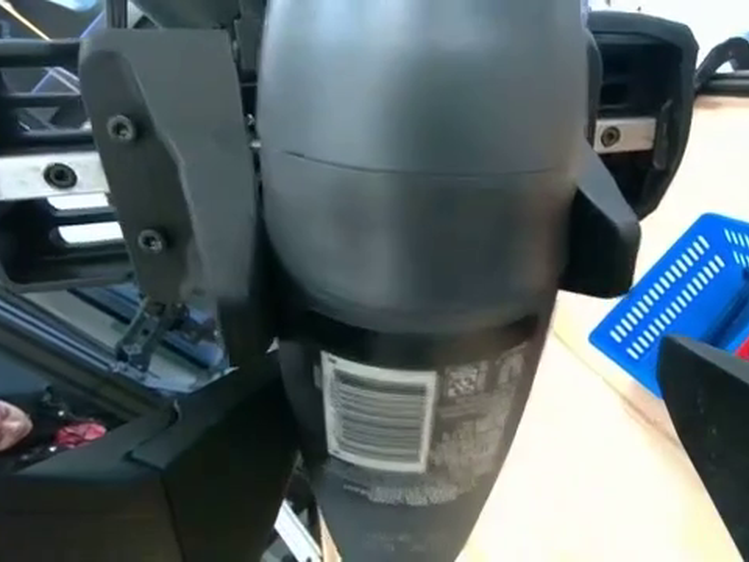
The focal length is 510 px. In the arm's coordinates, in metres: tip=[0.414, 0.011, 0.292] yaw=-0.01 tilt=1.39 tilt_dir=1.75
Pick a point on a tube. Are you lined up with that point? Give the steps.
Tube: pixel (415, 234)
Going straight down, the gripper lands at: (500, 367)
Error right in the image: about 0.024 m, after correcting for the viewing angle (in raw pixels, the point is left of the landing spot)
Error up in the image: about -0.027 m, after correcting for the viewing angle (in raw pixels, the point is above the landing spot)
Image right, in the arm's axes = (cos(yaw), sin(yaw)) = (cos(-0.01), sin(-0.01)) = (1.000, -0.010)
Image up, in the arm's axes = (-sin(yaw), cos(yaw)) = (0.010, 1.000)
Move = error right * image right + error up * image up = 0.024 * (1.000, -0.010) + (-0.027) * (0.010, 1.000) = (0.024, -0.027) m
New position = tip + move = (0.414, 0.011) + (0.024, -0.027) = (0.438, -0.016) m
Distance to move = sqrt(0.024^2 + (-0.027)^2) = 0.036 m
Lined up (within 0.02 m)? 0.036 >= 0.02, so no
